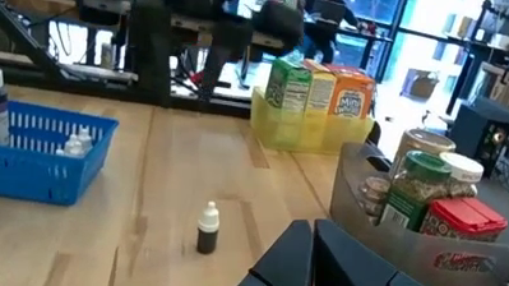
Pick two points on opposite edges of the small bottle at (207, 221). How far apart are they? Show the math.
True span ≈ 4.6 cm
Edges: (206, 253), (209, 202)
Span in the image = √((209 - 206)² + (253 - 202)²) = 51 px
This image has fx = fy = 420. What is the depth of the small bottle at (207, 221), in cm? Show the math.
Depth = focal length · true span / span in the image = 420 · 4.6 / 51 = 37.9 cm
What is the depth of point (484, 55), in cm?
389.9
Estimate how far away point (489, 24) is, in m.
3.87
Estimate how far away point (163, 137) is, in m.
0.59
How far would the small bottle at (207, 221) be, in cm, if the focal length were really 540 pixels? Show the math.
Depth = focal length · true span / span in the image = 540 · 4.6 / 51 = 48.7 cm
